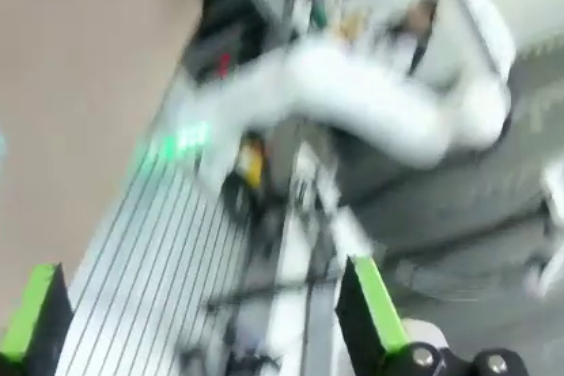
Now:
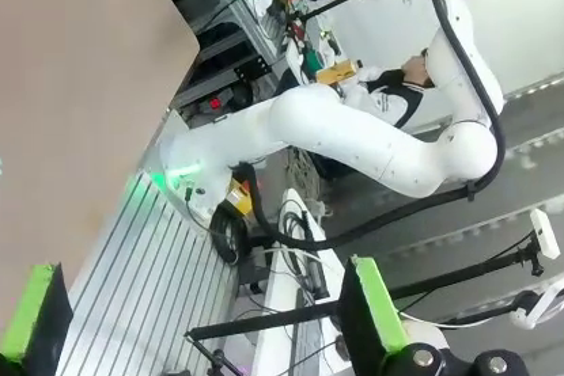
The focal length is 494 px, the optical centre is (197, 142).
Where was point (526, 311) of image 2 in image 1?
[539, 270]
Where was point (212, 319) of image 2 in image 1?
[226, 286]
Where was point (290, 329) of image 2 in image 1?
[302, 297]
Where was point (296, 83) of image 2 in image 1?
[305, 35]
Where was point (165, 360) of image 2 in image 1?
[179, 331]
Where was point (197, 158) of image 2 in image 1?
[206, 121]
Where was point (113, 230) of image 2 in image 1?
[124, 198]
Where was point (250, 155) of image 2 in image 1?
[260, 116]
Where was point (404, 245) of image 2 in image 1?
[416, 201]
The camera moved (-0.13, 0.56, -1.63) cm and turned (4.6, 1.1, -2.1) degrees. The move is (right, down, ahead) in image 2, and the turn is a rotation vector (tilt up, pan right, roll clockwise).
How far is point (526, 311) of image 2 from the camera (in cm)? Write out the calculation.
Same point in image 1: (539, 270)
Lens distortion: too large to triangulate
Estimated depth: about 113.9 cm
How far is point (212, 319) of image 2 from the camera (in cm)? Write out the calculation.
Same point in image 1: (226, 286)
Lens distortion: too large to triangulate
Estimated depth: about 106.6 cm
